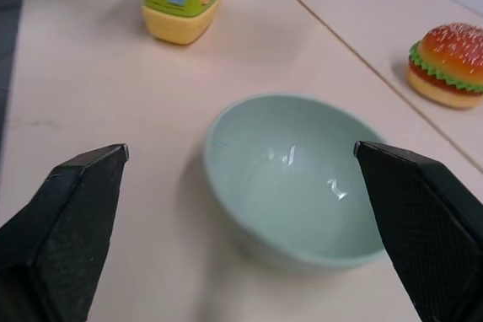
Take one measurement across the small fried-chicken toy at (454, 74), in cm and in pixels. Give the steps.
True span ≈ 9.8 cm
Edges: (451, 106), (461, 23)
Span in the image = √((461 - 451)² + (106 - 23)²) = 84 px
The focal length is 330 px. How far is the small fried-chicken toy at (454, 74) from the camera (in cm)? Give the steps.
Distance = focal length × true span / span in the image = 330 × 9.8 / 84 = 38.5 cm
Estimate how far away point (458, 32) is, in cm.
36.6
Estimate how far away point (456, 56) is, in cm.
35.0
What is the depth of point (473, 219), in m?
0.06
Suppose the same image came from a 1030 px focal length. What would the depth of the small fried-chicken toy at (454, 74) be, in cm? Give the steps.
Distance = focal length × true span / span in the image = 1030 × 9.8 / 84 = 120.2 cm
